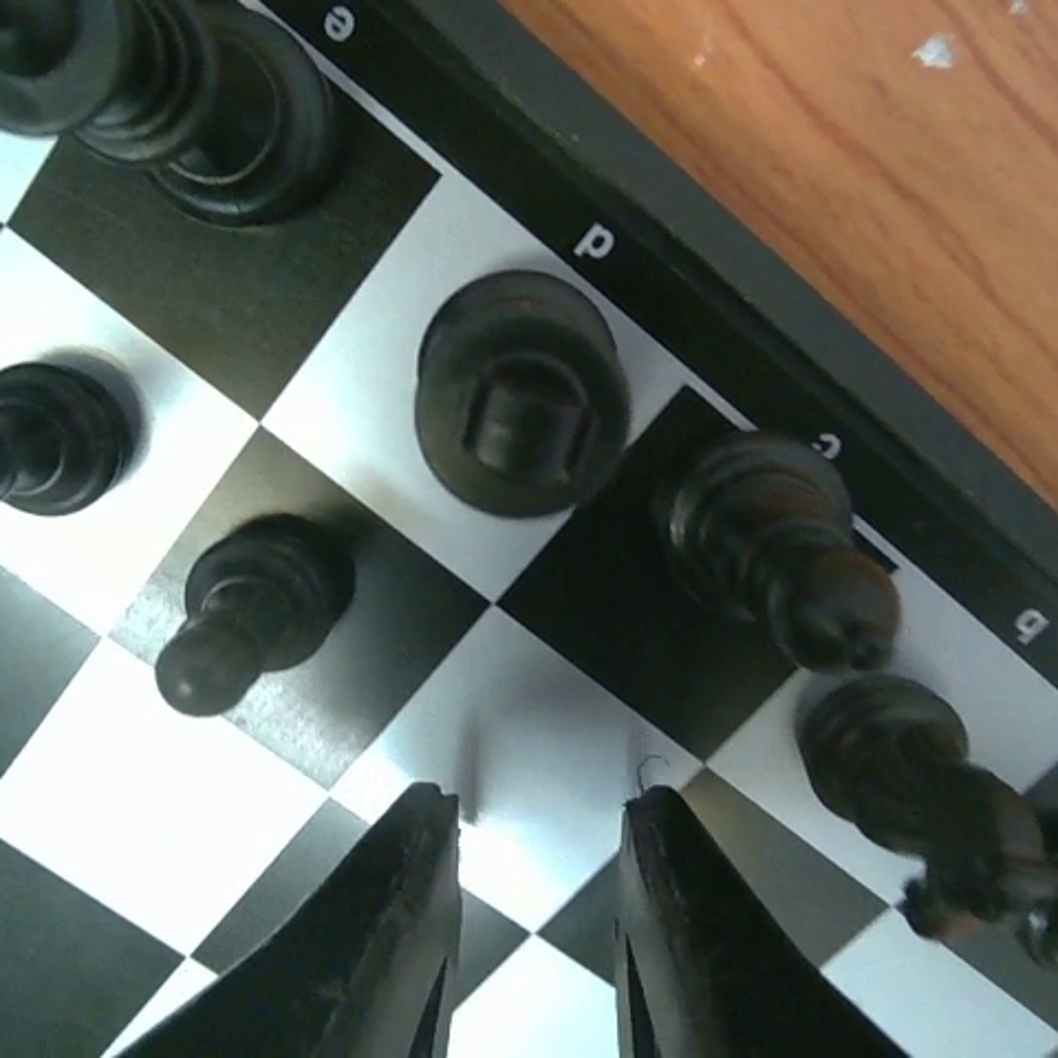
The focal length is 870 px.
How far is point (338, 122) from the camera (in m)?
0.08
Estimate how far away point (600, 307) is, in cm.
8.6
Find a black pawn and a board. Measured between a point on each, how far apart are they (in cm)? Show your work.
Black pawn: pixel (270, 589), depth ≈ 8.6 cm
Board: pixel (65, 854), depth ≈ 10.5 cm
Difference in the image plane ≈ 4.6 cm
Depth difference = 10.5 − 8.6 = 1.9 cm
Distance = √(difference in the image plane² + depth difference²) = √(4.6² + 1.9²) = 5.0 cm
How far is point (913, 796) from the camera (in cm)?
8.3
